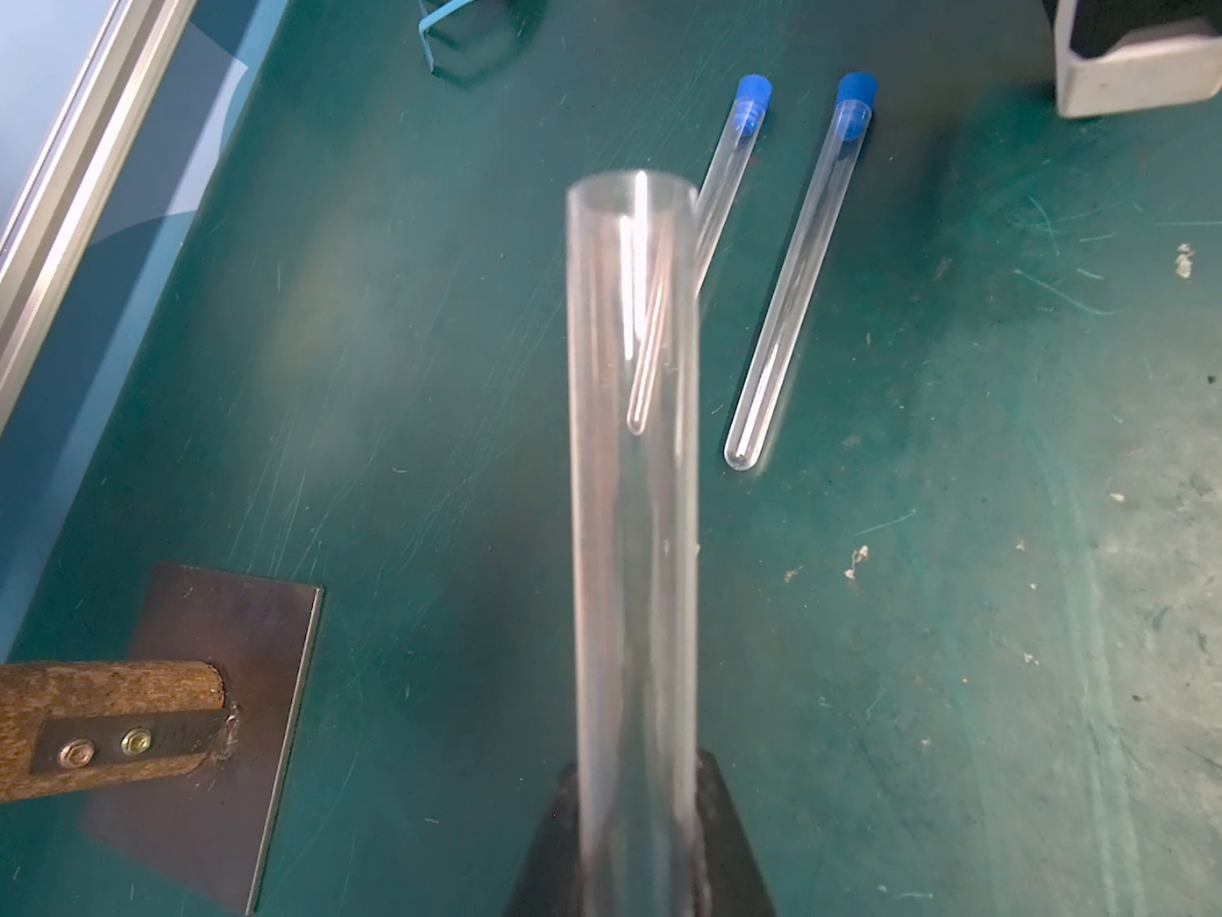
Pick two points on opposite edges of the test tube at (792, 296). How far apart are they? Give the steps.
True span ≈ 16.0 cm
Edges: (736, 469), (864, 74)
Span in the image = sqrt((864 - 736)^2 + (469 - 74)^2) = 415 px
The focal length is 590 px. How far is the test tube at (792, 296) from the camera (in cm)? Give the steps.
Depth = focal length * true span / span in the image = 590 * 16.0 / 415 = 22.7 cm
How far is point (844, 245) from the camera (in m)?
0.24
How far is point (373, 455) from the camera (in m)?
0.31
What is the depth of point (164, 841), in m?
0.29
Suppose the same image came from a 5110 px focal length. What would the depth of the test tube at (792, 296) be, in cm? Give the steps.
Depth = focal length * true span / span in the image = 5110 * 16.0 / 415 = 197.0 cm
